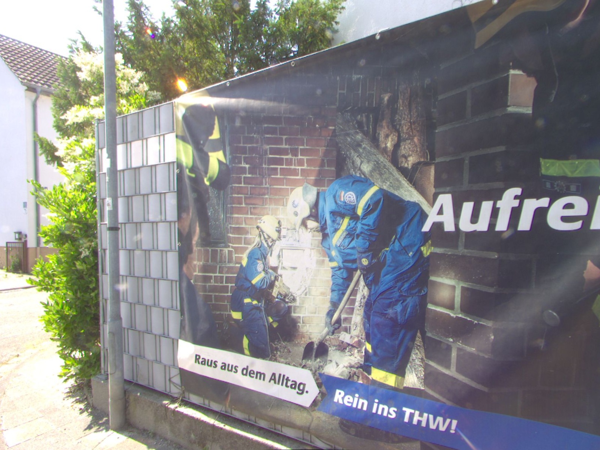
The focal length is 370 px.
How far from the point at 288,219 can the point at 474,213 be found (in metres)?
1.00

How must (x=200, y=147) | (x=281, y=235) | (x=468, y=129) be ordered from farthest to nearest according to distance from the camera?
(x=200, y=147), (x=281, y=235), (x=468, y=129)

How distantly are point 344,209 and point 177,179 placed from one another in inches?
50.0

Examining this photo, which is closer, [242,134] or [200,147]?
[242,134]

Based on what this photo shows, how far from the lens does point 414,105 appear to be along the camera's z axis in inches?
65.8

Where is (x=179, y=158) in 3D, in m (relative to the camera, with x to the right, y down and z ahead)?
(-0.83, -0.44, 2.56)

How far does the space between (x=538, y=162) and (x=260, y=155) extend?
1382 millimetres

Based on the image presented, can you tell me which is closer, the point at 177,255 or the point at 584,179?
the point at 584,179

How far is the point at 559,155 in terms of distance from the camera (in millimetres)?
1300

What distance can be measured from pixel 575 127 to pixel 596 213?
31cm

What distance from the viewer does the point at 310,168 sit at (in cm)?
199

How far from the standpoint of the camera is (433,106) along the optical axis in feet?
4.95

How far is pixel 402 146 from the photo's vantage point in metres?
1.59

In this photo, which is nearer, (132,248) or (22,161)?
(132,248)

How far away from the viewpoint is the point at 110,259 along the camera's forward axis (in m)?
2.76

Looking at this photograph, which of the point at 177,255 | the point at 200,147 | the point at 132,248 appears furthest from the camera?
the point at 132,248

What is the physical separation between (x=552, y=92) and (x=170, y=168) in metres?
2.24

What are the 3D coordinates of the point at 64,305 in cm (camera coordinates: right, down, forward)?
(-488, 161, 770)

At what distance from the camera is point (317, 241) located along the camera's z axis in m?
1.96

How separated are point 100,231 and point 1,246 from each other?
15345 mm

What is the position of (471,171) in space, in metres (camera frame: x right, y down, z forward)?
(0.68, -0.20, 1.45)

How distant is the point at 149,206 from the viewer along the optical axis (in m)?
2.77

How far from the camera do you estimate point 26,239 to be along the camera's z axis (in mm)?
13564
